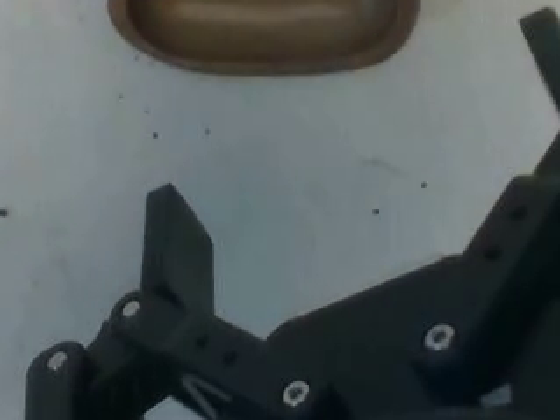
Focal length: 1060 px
Camera-to-spot at pixel (21,13) range?
=> 0.357 m
What's the depth of the spot at pixel (353,208) in this frame?
=> 0.416 m
Looking at this photo, what's the depth of the spot at pixel (130,72)?
=> 0.373 m
Looking at this photo, is the spot at pixel (290,36) farther from the camera than the spot at pixel (251,253)?
=> no
Give an estimate of the distance between the spot at pixel (21,13) and the spot at pixel (353,208).
=> 0.144 m
what is distance between the spot at pixel (130,72) and the spot at pixel (290,36)
=> 0.058 m
Roughly how far is the spot at pixel (251,253) from the spot at pixel (299,146) in the actual scene?
=> 0.056 m
